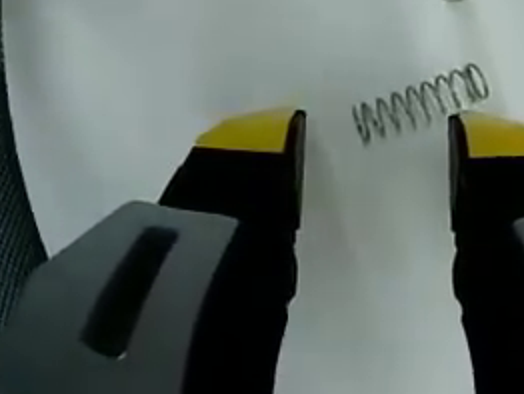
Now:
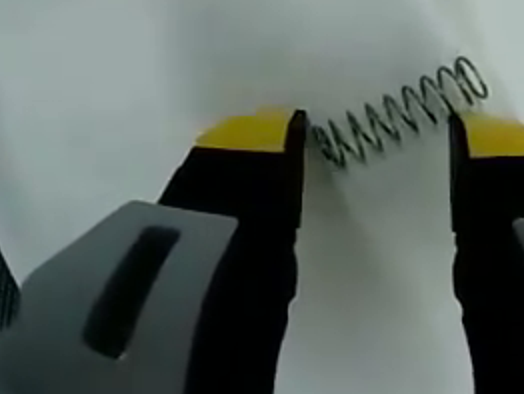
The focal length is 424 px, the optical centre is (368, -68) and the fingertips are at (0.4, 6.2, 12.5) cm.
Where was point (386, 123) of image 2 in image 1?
[399, 112]
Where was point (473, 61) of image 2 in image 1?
[480, 68]
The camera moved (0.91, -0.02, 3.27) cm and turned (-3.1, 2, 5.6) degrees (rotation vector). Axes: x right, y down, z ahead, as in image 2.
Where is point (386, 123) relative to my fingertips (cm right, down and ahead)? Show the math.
Match in image 1: (399, 112)
Lens distortion: large, but it has little effect on this depth
Corrected for the turn = (399, 112) rotated by (3.1, -2, -5.6) degrees = (400, 82)
Shift in y = 82 - 123 = -41 px
Pixels from centre = 82 - (-68) = 150 px
Depth = (focal length × move down - pixels from centre × move ahead) / shift = (424 × (-0.02) - 150 × 3.27) / (-41) = (-8.48 - 490.5) / (-41) = -498.98 / (-41) = 12.2 cm
Right of the camera ≈ 0.6 cm
Down from the camera ≈ 5.9 cm
From the fingertips = (right, down, depth) - fingertips = (0.6, 5.9, 12.2) - (0.4, 6.2, 12.5) = (0.2, -0.3, -0.3) cm
Between the fingers? yes
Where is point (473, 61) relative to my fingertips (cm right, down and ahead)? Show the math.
Match in image 1: (480, 68)
Lens distortion: too large to triangulate
Depth by eye ≈ 13.2 cm
Right of the camera ≈ 3.4 cm
Down from the camera ≈ 4.2 cm
From the fingertips = (right, down, depth) - fingertips = (3.4, 4.2, 13.2) - (0.4, 6.2, 12.5) = (3.0, -2.0, 0.7) cm
Between the fingers? no
